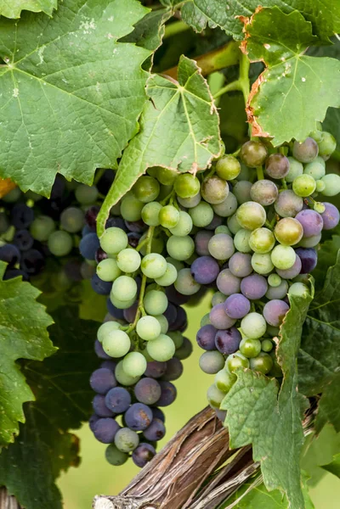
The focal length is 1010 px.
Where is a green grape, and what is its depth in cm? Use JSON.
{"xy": [251, 215], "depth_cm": 47.5}
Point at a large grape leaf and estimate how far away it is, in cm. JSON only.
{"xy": [274, 411], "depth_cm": 48.2}
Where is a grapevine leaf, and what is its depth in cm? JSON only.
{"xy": [170, 131], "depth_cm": 48.0}
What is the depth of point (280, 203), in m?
0.484
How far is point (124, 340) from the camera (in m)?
0.495
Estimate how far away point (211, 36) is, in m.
0.590
